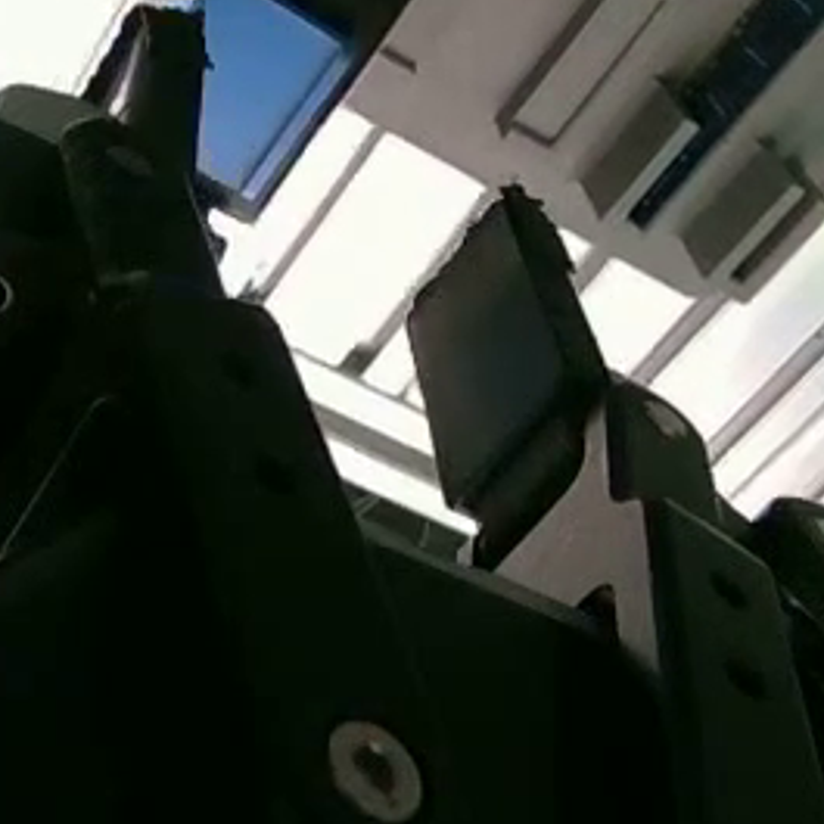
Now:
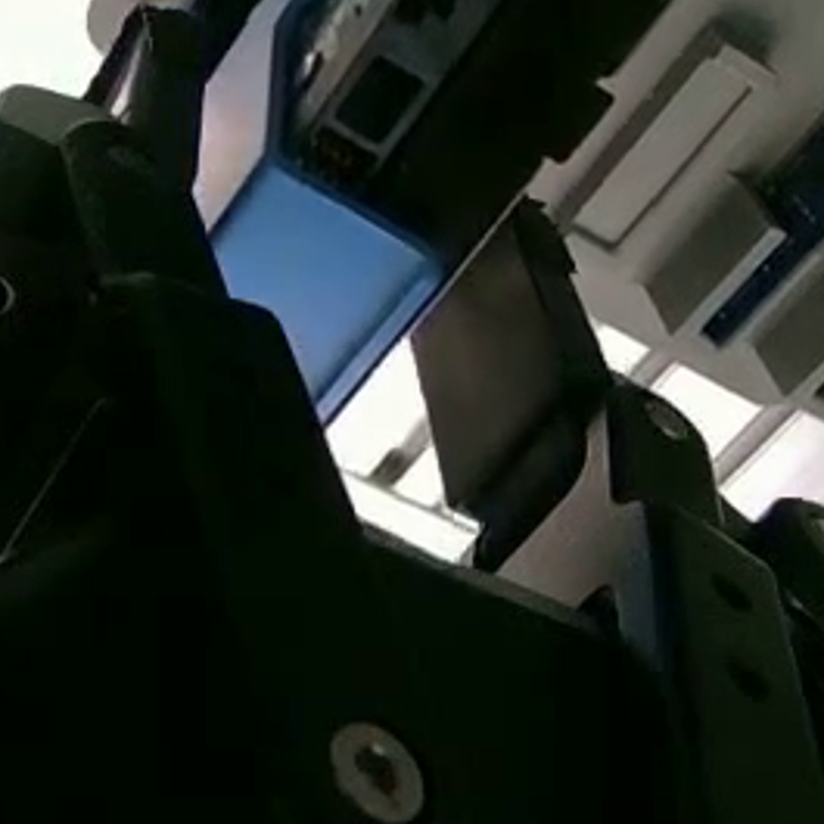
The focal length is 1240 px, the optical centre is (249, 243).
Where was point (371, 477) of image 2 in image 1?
[335, 366]
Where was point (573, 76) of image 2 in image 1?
out of view
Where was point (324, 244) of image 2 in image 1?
[264, 33]
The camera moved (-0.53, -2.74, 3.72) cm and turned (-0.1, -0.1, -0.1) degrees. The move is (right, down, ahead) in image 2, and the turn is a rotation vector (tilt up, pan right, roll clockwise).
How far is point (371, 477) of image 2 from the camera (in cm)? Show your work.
In image 1: (335, 366)
Lens distortion: small
Corrected for the turn = (335, 366) rotated by (0.1, 0.1, 0.1) degrees = (337, 364)
Shift in y = 364 - 477 = -113 px
Pixels from centre = 364 - 243 = 121 px
Depth = (focal length * move down - pixels from centre * move ahead) / shift = (1240 * (-2.74) - 121 * 3.72) / (-113) = (-3397.6 - 450.12) / (-113) = -3847.72 / (-113) = 34.1 cm
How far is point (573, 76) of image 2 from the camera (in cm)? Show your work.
In image 1: out of view, so can't triangulate
Depth by eye ≈ 11.7 cm
